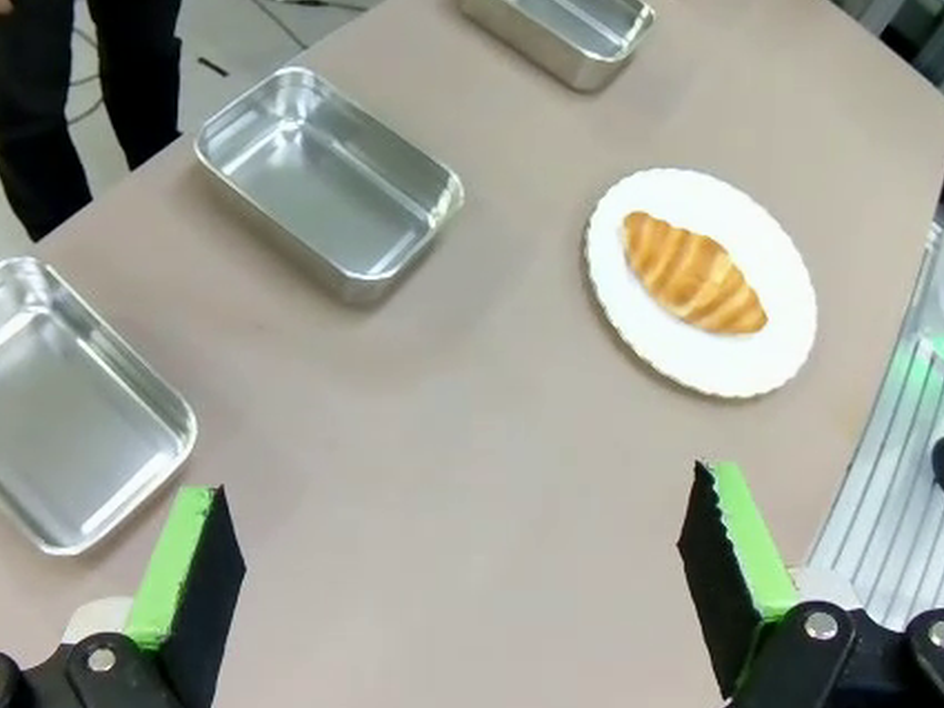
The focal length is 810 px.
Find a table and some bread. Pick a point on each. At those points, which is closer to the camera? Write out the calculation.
Table: pixel (425, 473), depth ≈ 53.6 cm
Bread: pixel (691, 276), depth ≈ 62.1 cm
Compare the depths: 53.6 < 62.1
Closer to the camera: table
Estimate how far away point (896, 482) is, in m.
0.774
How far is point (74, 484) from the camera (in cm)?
47.7
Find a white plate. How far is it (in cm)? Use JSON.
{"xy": [767, 371], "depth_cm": 61.3}
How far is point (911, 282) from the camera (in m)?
0.728
